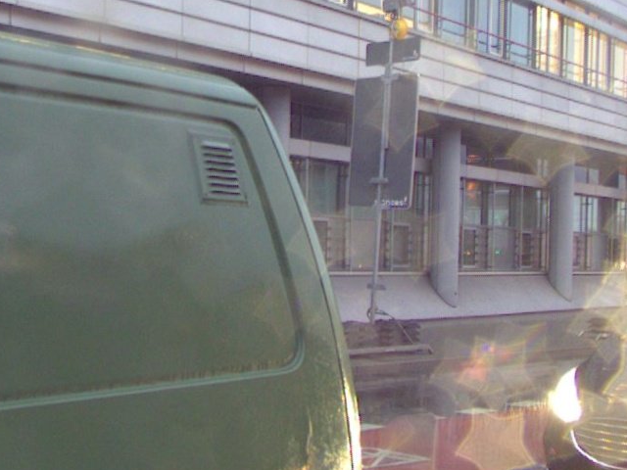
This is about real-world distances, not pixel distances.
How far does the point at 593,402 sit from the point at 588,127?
69.9 ft

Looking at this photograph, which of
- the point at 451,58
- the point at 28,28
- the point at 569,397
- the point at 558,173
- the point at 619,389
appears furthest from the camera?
the point at 558,173

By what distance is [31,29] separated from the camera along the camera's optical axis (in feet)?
5.82

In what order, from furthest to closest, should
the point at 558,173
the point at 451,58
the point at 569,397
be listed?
the point at 558,173 > the point at 451,58 > the point at 569,397

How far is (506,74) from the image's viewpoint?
22667mm

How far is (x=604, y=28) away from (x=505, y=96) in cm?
632

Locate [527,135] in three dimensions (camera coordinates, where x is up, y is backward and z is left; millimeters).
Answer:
(2368, -25338, -5188)

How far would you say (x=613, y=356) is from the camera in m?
5.90

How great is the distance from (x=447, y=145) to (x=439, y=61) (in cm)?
230

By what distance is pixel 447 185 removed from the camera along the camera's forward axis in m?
22.0

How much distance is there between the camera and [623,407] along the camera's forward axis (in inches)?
214

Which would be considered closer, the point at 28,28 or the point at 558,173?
the point at 28,28

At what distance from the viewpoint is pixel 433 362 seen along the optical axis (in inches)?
607

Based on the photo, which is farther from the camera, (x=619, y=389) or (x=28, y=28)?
(x=619, y=389)

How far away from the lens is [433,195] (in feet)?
73.8

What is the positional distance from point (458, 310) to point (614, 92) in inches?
350

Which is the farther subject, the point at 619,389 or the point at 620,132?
the point at 620,132

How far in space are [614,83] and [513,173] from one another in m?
4.67

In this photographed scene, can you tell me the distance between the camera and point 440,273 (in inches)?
867

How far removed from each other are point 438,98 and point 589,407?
50.6ft

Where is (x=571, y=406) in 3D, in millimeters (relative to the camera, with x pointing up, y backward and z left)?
(-948, -5813, -1443)

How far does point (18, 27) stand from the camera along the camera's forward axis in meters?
1.70

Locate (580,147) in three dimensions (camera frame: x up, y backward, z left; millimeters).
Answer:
(2185, -26907, -6823)
